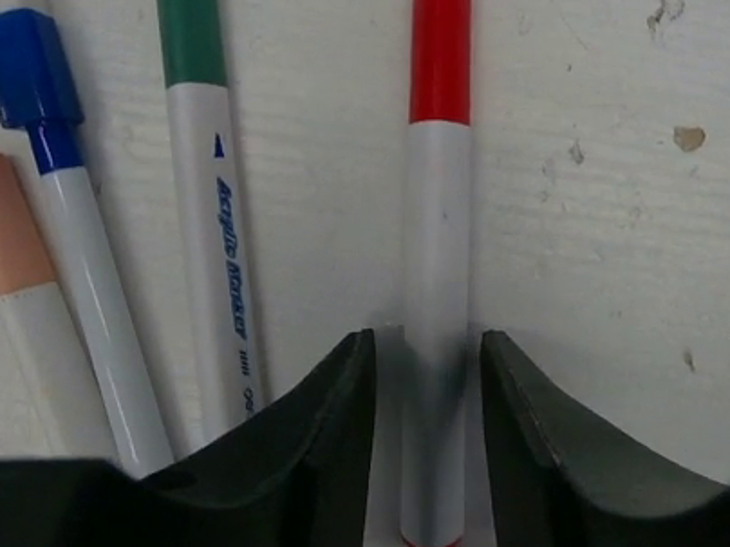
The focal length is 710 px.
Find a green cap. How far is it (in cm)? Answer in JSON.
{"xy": [187, 8], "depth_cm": 14.4}
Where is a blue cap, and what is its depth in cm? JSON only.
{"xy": [26, 65], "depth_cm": 14.1}
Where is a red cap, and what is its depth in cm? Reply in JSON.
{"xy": [439, 44], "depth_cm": 14.3}
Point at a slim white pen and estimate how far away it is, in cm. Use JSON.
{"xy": [434, 242], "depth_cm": 14.9}
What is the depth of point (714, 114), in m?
0.151
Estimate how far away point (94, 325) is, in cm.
15.1
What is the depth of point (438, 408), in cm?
14.8
